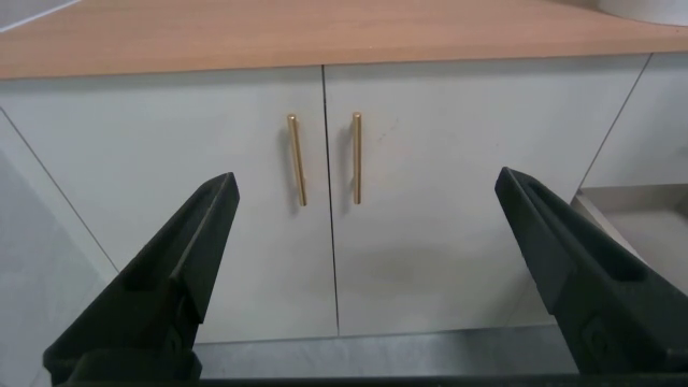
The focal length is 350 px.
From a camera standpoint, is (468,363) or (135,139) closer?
(135,139)

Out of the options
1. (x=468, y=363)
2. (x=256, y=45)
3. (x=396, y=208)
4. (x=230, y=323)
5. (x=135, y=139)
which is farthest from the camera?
(x=468, y=363)

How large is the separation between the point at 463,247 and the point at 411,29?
0.358 metres

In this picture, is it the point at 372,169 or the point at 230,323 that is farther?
the point at 230,323

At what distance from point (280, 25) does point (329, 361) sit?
72.9 centimetres

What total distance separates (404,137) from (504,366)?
689 mm

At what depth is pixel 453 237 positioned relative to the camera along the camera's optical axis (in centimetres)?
55.6

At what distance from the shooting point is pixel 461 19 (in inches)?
15.61

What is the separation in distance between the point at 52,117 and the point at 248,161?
8.64 inches

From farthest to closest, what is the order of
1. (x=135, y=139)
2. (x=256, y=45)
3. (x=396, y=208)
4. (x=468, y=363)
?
(x=468, y=363) → (x=396, y=208) → (x=135, y=139) → (x=256, y=45)

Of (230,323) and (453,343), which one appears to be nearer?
(230,323)

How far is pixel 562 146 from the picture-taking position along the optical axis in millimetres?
451

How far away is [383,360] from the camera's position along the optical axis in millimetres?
826

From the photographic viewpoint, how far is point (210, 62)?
0.349 meters

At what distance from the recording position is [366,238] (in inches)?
21.40

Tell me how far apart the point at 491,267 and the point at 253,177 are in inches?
17.43

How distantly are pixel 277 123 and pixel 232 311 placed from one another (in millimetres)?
420

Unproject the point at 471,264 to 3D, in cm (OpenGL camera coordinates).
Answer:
(22.8, -12.0, -61.0)

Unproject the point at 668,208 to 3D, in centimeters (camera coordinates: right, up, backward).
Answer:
(64.1, -2.3, -67.2)

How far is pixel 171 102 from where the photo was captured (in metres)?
0.379

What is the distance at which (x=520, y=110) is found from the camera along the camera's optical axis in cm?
41.0

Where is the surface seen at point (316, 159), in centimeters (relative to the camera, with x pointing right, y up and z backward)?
(-3.1, 4.6, -43.9)

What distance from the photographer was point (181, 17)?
1.343ft
